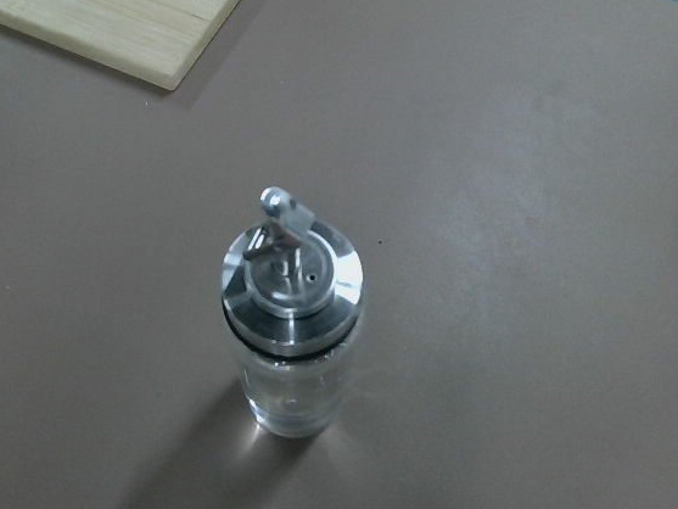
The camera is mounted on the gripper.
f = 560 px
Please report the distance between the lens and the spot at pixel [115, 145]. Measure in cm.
41.1 cm
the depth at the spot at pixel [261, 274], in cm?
19.0 cm
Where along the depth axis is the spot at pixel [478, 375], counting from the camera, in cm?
35.7 cm
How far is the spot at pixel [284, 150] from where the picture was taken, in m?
0.419 m
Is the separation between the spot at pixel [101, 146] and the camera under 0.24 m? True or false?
false
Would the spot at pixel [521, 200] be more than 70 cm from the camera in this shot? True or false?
false
